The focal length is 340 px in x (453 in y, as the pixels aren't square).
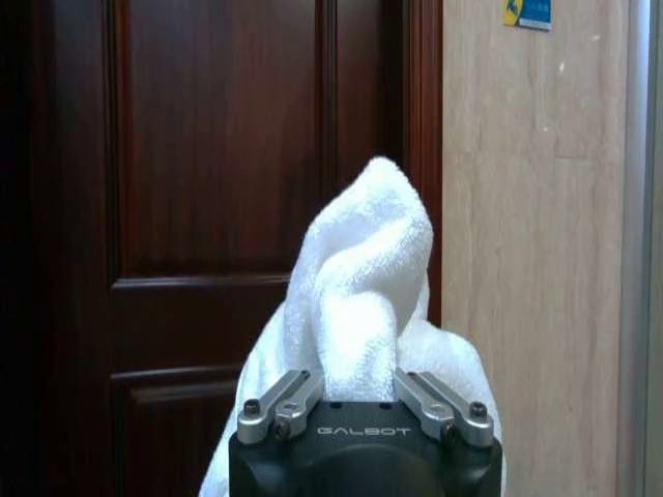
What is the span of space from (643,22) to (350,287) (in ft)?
3.260

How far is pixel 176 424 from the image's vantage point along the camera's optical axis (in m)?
0.645

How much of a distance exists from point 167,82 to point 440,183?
53.9cm

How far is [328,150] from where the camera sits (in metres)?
0.704

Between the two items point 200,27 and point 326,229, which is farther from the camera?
point 200,27

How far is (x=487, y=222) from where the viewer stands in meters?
0.697

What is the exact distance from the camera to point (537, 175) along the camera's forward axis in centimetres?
72.6

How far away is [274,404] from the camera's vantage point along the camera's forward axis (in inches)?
5.14

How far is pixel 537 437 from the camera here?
2.412 ft

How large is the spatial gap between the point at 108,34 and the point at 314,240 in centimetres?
64.1

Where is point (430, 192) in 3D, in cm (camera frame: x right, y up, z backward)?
(17.4, 8.5, -64.3)

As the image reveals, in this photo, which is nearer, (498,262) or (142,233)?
(142,233)

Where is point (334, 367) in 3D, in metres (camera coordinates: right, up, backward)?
(-0.003, -0.041, -0.156)

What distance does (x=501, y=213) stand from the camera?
0.705 m

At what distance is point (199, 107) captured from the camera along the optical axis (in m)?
0.641

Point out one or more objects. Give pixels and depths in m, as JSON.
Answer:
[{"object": "towel", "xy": [366, 300], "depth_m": 0.171}]

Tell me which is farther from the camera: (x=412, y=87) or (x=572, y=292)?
(x=572, y=292)

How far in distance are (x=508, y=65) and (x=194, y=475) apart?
89.9cm
